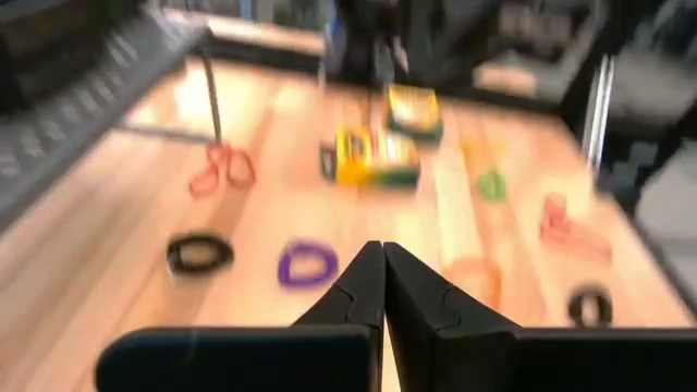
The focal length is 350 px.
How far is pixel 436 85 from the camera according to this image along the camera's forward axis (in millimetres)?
585

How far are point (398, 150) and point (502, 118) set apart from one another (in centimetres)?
27.0

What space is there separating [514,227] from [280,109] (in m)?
0.34

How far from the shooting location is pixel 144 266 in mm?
292

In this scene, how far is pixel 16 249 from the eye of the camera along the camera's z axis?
286 mm

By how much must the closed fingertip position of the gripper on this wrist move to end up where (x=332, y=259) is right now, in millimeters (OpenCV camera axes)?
(-27, 36, 215)

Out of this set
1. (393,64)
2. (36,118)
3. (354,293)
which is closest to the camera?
(354,293)

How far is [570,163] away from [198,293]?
20.32 inches

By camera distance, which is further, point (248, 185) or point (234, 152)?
point (234, 152)

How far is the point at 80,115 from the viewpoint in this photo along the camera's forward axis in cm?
20.6

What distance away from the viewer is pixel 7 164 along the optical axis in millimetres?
170

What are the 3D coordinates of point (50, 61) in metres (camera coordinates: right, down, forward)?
(-0.177, -0.081, 0.206)

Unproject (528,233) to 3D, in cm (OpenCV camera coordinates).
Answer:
(19.7, 3.8, 39.0)

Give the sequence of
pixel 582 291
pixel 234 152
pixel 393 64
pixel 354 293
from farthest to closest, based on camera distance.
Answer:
1. pixel 393 64
2. pixel 234 152
3. pixel 582 291
4. pixel 354 293

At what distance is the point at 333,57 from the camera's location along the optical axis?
0.58 meters

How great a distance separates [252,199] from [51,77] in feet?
0.62

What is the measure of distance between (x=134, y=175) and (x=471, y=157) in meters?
0.41

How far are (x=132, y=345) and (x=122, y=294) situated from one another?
11.41 inches

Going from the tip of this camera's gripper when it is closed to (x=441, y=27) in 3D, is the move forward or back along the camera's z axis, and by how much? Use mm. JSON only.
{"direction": "forward", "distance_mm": 120}

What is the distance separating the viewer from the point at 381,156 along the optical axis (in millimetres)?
404

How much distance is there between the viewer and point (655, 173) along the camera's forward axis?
0.63m

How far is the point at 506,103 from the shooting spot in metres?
0.60

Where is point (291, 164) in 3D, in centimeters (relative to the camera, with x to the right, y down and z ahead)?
(-7.1, -4.0, 41.6)

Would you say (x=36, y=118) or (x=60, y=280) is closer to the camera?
(x=36, y=118)

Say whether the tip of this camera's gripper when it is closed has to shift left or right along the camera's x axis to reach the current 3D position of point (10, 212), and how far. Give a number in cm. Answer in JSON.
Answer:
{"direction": "left", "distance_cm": 16.3}

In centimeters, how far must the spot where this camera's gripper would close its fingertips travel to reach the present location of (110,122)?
20.3

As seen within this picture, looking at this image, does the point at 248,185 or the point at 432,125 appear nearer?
the point at 248,185
